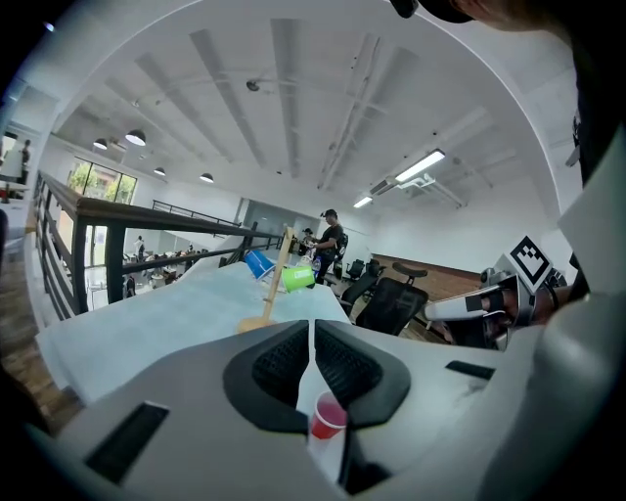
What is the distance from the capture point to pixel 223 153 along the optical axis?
4736 millimetres

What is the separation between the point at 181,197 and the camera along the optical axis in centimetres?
501.6

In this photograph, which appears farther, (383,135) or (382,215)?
(382,215)

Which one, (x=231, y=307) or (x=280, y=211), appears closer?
(x=231, y=307)

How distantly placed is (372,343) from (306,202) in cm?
611.3

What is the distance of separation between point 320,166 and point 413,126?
3243 millimetres

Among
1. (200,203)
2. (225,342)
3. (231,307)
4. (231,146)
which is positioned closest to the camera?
(225,342)

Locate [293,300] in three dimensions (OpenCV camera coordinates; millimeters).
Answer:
(-91, 291, 758)

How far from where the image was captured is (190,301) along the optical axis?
16.65 inches

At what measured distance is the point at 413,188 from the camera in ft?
10.189

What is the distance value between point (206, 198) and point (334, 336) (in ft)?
23.247

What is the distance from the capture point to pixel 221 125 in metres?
3.319

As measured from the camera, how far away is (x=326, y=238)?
2577mm

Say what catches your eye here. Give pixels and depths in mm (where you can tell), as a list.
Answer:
- pink cup (330,420)
- tree (271,291): 419 mm

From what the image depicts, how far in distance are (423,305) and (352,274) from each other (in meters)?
4.941

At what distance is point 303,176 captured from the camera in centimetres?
583.4

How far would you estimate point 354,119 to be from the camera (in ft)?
7.198

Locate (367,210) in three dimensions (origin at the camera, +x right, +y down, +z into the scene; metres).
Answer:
(2.426, -1.528, 6.082)
